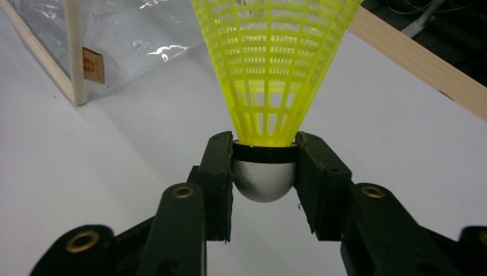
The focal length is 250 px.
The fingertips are 113 mm off the table.
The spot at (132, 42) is 0 mm above the table.
